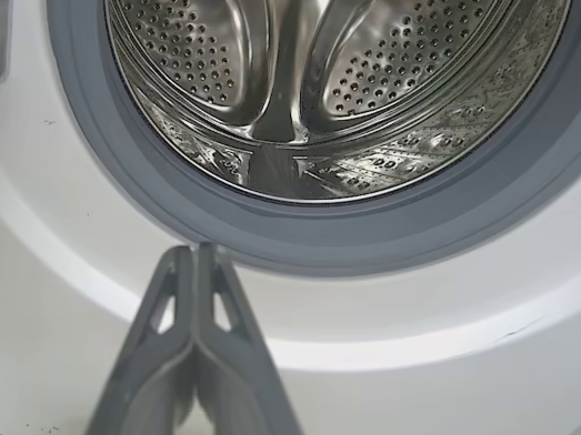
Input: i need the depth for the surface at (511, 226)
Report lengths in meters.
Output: 0.404 meters
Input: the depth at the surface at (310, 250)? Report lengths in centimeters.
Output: 41.2 centimeters
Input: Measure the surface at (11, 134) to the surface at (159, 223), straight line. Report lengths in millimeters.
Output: 119 millimeters
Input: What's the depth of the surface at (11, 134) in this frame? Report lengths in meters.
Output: 0.350 meters
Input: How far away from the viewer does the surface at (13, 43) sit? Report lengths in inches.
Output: 12.5 inches
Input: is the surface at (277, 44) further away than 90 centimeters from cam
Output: no
